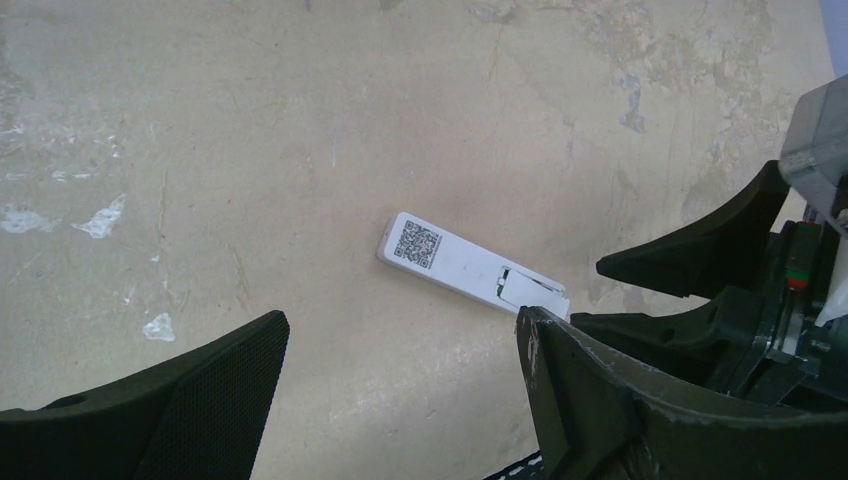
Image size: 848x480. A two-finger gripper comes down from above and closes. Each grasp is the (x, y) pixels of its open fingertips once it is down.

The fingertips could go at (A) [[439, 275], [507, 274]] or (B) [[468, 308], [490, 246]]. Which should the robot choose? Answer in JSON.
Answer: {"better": "B", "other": "too_narrow"}

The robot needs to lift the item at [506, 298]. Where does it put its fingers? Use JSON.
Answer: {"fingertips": [[462, 311], [486, 240]]}

